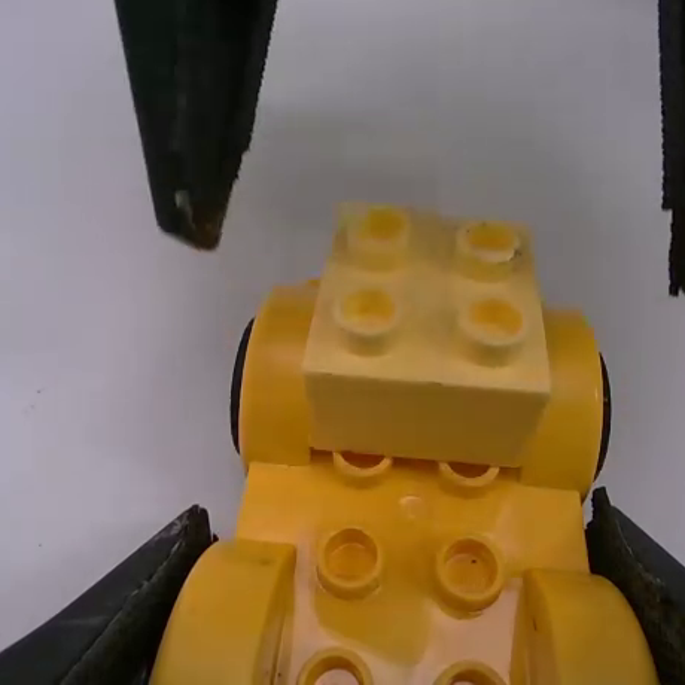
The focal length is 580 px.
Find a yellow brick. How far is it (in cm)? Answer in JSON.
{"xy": [425, 365], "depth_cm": 7.1}
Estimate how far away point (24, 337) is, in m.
0.13
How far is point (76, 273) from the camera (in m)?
0.14
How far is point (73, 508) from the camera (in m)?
0.10
